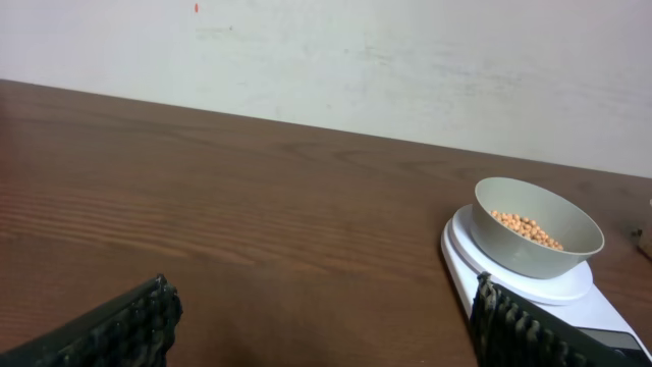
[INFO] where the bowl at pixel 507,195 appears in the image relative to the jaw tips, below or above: above
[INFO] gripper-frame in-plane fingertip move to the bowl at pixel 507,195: right by 8.1 in and down by 4.1 in
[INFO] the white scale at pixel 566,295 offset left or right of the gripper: right by 8.9 in
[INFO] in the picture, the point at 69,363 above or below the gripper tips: below
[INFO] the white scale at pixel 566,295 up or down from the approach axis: down
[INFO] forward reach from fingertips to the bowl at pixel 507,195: 10.3 in
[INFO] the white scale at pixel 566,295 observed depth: 12.1 in
